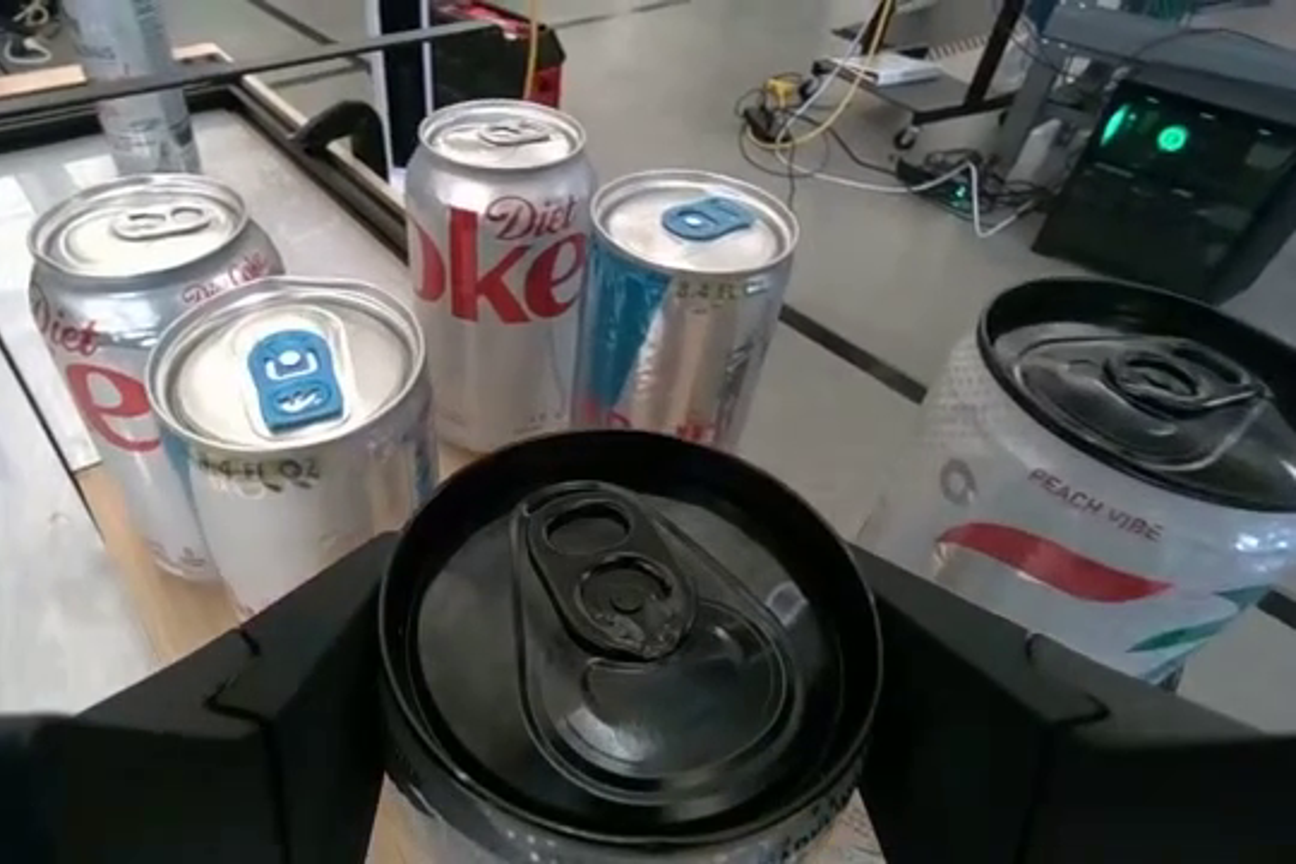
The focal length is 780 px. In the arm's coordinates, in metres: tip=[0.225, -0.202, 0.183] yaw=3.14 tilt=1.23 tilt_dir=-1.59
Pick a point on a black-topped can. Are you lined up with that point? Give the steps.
Black-topped can: pixel (627, 610)
Going straight down, the gripper lands at: (614, 570)
Offset right in the image ~ -0.001 m
Offset up in the image ~ -0.020 m
Image right, in the arm's axes = (cos(yaw), sin(yaw)) = (cos(3.14), sin(3.14)) = (-1.000, 0.002)
Image up, in the arm's axes = (-sin(yaw), cos(yaw)) = (-0.002, -1.000)
Move = offset right * image right + offset up * image up = -0.001 * (-1.000, 0.002) + (-0.020) * (-0.002, -1.000) = (0.001, 0.020) m
Goal = tip + move = (0.225, -0.202) + (0.001, 0.020) = (0.226, -0.182) m
Length of the move = sqrt(0.001**2 + 0.020**2) = 0.02002 m
Lined up (within 0.02 m)? 0.02002 >= 0.02, so no
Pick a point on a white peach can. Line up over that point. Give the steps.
White peach can: pixel (1117, 481)
Going straight down, the gripper lands at: (614, 570)
Offset right in the image ~ 0.070 m
Offset up in the image ~ 0.006 m
Image right, in the arm's axes = (cos(yaw), sin(yaw)) = (cos(3.14), sin(3.14)) = (-1.000, 0.002)
Image up, in the arm's axes = (-sin(yaw), cos(yaw)) = (-0.002, -1.000)
Move = offset right * image right + offset up * image up = 0.070 * (-1.000, 0.002) + 0.006 * (-0.002, -1.000) = (-0.070, -0.006) m
Goal = tip + move = (0.225, -0.202) + (-0.070, -0.006) = (0.155, -0.208) m
Length of the move = sqrt((-0.070)**2 + (-0.006)**2) = 0.070 m
Lined up already (within 0.02 m)? 0.070 >= 0.02, so no
